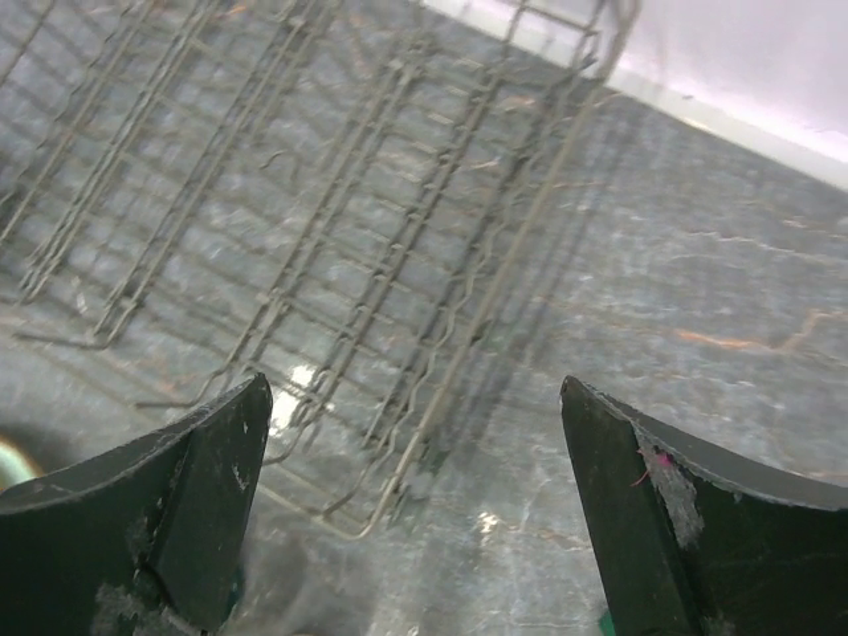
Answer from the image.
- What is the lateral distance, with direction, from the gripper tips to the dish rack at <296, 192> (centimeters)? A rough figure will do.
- left 10 centimeters
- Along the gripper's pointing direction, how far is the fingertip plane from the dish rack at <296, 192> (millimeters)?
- 291 millimeters
